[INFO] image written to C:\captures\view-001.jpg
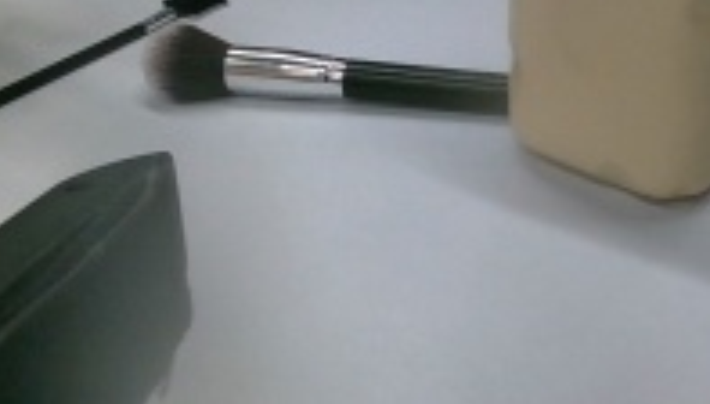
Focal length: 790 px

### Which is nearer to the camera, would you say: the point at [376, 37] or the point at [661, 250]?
The point at [661, 250].

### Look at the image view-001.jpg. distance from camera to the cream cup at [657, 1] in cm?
21.4 cm.

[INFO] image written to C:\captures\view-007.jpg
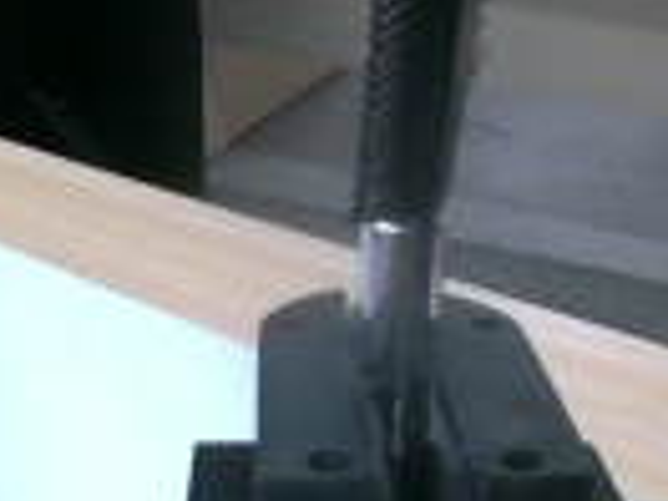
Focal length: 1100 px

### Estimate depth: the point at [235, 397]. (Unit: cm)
38.1 cm.

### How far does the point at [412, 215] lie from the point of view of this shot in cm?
8.6 cm.

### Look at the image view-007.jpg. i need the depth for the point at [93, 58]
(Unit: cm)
146.2 cm.

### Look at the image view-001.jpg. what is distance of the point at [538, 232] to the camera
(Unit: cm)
25.7 cm.

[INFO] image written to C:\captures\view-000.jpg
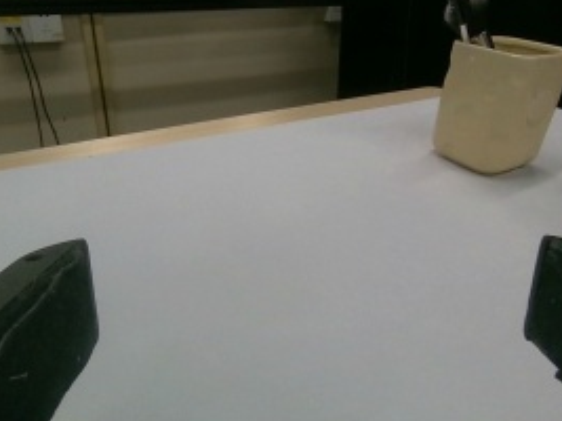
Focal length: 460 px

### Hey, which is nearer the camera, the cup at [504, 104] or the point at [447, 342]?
The point at [447, 342].

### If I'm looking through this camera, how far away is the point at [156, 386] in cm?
20.8 cm.

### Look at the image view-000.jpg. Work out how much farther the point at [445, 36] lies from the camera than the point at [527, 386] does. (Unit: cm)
111.5 cm.

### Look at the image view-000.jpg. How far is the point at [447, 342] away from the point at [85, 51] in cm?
142.5 cm.

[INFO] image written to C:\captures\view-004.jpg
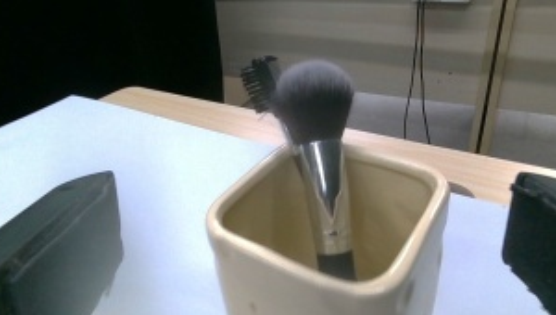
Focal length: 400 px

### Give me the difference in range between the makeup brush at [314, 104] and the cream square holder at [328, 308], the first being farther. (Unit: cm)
4.6 cm.

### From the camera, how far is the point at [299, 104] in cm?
17.6 cm.

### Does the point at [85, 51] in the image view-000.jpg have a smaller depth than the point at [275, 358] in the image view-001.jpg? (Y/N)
N.

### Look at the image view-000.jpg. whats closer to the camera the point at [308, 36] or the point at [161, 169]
The point at [161, 169].

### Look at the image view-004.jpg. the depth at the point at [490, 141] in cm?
141.5 cm.

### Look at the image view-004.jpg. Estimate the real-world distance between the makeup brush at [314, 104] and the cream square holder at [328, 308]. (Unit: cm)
8.5 cm.

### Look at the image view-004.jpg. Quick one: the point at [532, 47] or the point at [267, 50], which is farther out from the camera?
The point at [267, 50].

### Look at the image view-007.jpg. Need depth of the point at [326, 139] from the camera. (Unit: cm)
205.6 cm.

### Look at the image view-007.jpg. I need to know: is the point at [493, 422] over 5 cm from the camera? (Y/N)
Y.

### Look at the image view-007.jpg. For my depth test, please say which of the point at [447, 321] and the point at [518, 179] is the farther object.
The point at [518, 179].

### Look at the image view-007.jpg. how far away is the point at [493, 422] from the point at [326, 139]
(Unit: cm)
198.7 cm.

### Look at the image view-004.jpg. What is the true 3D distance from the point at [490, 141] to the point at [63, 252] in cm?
156.0 cm.

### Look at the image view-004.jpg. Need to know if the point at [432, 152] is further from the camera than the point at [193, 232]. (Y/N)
Y.

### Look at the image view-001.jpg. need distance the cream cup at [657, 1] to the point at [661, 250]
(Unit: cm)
8.1 cm.

